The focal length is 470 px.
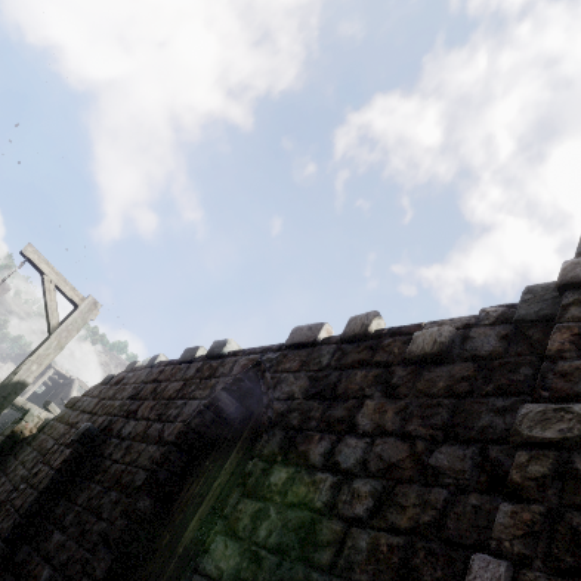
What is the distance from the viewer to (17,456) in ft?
35.9

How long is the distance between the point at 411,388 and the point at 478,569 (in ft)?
6.67

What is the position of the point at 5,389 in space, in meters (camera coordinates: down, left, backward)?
(1.48, 4.21, -6.43)

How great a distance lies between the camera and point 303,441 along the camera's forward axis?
4850 millimetres

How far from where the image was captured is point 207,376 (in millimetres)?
7404

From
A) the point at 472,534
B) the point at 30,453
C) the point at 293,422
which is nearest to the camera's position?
the point at 472,534

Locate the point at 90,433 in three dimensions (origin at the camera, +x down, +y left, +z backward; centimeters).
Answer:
(267, 368, -817)

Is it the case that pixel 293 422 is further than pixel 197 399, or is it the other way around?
pixel 197 399

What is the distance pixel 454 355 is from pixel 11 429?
12322mm

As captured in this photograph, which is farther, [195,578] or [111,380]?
[111,380]

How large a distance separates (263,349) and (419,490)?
3.61 meters

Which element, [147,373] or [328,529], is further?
[147,373]

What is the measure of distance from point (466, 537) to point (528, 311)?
2.06 m

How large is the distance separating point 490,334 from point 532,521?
2.03 m

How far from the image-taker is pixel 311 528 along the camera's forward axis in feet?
12.9

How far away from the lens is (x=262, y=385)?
6.22 meters

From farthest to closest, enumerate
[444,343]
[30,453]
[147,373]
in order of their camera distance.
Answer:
[30,453] → [147,373] → [444,343]

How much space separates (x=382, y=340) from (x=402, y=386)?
2.65ft

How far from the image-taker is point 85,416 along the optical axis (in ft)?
32.7

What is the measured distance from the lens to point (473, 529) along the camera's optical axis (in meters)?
3.14

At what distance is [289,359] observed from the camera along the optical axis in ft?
20.4

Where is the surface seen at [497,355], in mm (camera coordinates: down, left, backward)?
(577, -1716, -4228)

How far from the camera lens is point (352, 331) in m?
5.65
